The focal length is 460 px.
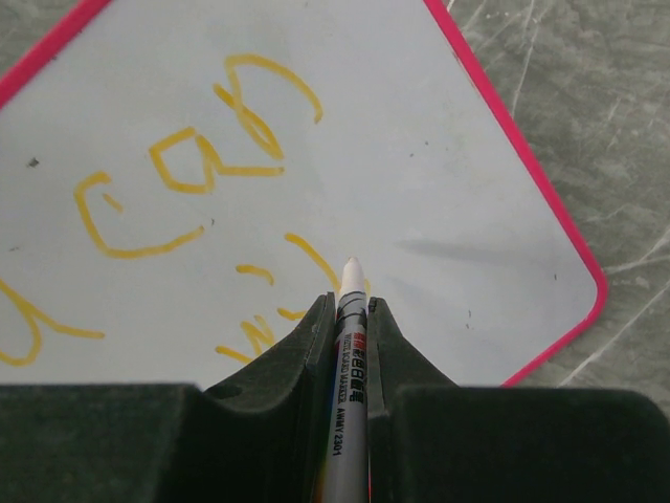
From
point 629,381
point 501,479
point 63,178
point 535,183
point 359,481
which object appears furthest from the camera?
point 629,381

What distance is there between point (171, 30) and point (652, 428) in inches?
7.41

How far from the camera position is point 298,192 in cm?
20.2

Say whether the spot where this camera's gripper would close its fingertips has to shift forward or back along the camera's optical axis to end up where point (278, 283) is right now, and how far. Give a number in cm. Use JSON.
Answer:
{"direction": "forward", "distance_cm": 6.9}

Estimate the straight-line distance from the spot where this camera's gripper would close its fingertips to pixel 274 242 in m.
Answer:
0.072

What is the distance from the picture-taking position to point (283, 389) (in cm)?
7.7

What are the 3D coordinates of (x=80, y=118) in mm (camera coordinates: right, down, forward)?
(-96, -50, 179)

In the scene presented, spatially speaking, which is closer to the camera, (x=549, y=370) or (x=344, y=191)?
(x=344, y=191)

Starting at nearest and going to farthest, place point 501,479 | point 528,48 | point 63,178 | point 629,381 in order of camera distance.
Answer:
point 501,479
point 63,178
point 629,381
point 528,48

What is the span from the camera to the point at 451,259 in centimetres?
22.7

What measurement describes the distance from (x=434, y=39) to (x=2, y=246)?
0.641 ft

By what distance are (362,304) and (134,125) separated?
0.116m

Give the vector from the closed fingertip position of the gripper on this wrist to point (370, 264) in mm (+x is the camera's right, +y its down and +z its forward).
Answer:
(11, -12, 72)

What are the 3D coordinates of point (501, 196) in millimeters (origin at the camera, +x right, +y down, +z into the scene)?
(82, -27, 216)

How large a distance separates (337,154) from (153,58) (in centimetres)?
7.9

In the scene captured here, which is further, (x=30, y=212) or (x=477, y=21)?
(x=477, y=21)

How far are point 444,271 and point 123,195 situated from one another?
151 mm

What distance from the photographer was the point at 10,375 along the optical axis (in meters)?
0.217

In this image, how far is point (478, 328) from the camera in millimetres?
247

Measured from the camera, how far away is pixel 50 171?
0.185 meters

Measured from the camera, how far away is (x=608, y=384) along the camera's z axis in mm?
271

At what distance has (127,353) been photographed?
0.221 m

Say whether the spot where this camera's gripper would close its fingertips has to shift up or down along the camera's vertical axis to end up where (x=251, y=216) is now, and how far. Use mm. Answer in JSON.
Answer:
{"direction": "up", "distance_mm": 33}

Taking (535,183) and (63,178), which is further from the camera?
(535,183)

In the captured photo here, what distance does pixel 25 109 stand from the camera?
0.575 ft

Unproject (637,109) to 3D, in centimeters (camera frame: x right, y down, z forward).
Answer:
(20.3, -9.5, 28.7)

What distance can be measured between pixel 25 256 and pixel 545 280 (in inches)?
9.72
